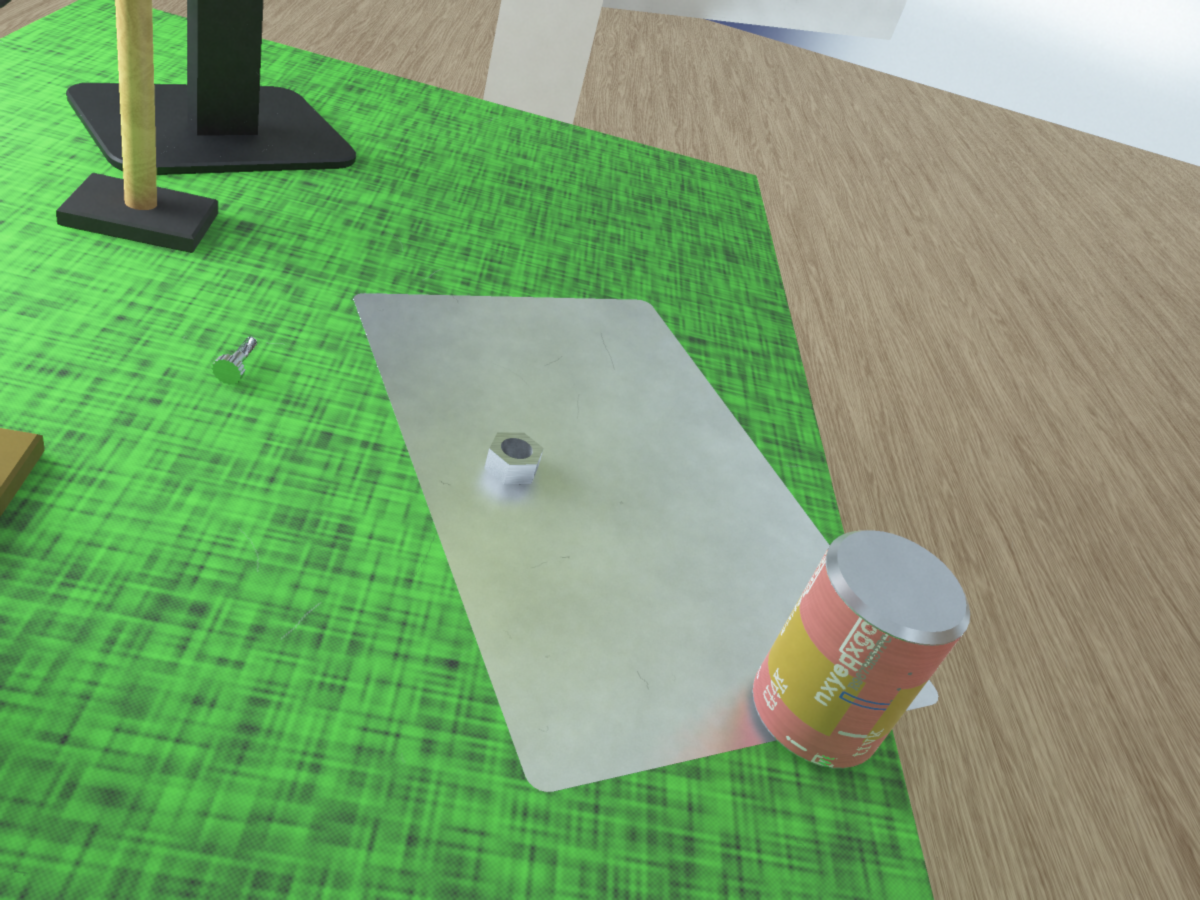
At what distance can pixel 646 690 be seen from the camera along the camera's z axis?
510 mm

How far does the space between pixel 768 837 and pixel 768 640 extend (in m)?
0.128

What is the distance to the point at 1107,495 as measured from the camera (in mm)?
2111

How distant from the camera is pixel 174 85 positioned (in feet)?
3.016

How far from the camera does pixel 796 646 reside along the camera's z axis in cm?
47.9

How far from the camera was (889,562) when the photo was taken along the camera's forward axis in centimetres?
46.9

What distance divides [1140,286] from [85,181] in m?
3.409

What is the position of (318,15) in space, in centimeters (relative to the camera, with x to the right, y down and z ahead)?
(-95.3, -147.2, 322.2)

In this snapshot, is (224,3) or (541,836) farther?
(224,3)

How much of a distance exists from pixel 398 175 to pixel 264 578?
533 millimetres

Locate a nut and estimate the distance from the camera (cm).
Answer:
[513,458], 60.4 cm

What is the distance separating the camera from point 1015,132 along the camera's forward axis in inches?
178.29

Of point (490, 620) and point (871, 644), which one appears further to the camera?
point (490, 620)

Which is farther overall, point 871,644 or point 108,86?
point 108,86

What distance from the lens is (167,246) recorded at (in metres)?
0.715

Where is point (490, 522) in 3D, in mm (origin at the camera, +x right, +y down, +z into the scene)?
(-67, 44, 579)

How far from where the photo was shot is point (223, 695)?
0.443 metres

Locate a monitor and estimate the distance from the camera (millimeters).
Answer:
[219, 106], 846 millimeters

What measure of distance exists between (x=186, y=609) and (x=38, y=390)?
0.639 ft
